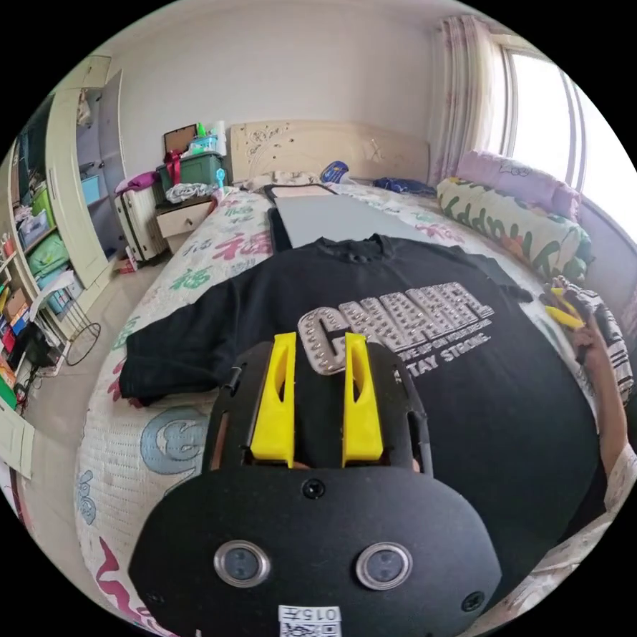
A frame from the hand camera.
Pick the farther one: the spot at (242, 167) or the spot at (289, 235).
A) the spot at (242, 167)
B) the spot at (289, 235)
A) the spot at (242, 167)
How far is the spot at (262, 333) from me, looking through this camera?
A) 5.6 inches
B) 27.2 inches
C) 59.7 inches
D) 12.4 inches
D) 12.4 inches
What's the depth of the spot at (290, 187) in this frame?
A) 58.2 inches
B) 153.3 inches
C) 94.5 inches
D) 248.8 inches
A) 58.2 inches
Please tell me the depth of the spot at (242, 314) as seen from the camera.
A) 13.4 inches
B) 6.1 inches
A) 13.4 inches
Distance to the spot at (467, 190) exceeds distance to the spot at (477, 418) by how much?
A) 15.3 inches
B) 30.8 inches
B) 30.8 inches
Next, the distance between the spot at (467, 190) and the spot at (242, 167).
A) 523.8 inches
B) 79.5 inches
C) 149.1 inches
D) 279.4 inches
B) 79.5 inches
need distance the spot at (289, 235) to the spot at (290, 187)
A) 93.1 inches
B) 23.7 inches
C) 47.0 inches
C) 47.0 inches
